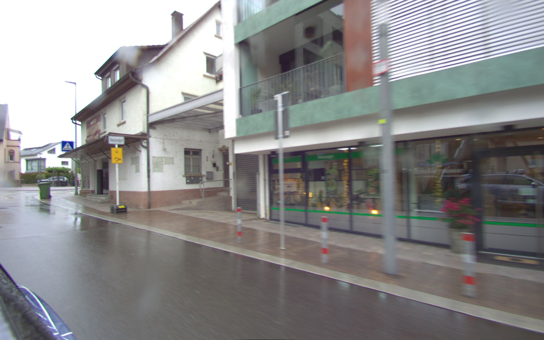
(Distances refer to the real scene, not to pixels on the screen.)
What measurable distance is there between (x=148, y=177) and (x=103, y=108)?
746 cm

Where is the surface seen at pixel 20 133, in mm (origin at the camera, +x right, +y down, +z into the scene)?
(-39949, -5526, 45633)

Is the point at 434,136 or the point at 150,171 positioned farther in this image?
the point at 150,171

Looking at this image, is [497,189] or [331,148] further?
[497,189]

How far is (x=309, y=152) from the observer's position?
727cm

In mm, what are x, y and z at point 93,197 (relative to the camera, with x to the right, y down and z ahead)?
(-10539, 1702, 17099)

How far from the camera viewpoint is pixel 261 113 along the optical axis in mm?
8053

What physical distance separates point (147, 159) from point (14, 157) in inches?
1836

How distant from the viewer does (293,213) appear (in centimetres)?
920

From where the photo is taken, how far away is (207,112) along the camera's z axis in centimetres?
1178

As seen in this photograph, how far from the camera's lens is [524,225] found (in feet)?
18.0

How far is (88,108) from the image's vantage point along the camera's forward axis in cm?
1754

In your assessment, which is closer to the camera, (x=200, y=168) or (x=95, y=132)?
(x=200, y=168)

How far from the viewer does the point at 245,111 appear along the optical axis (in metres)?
8.92

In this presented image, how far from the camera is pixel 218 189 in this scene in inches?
591

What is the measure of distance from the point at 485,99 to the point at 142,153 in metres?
11.9

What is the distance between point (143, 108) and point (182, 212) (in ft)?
16.1

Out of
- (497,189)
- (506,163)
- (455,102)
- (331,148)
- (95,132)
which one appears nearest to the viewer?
(455,102)

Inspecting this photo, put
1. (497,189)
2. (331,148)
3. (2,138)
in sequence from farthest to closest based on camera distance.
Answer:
(2,138) → (497,189) → (331,148)

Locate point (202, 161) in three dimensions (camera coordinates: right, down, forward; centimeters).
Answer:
(-335, -36, 1449)

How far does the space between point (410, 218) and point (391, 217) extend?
432mm

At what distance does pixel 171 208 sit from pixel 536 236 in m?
11.7

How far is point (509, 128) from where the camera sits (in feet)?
18.0
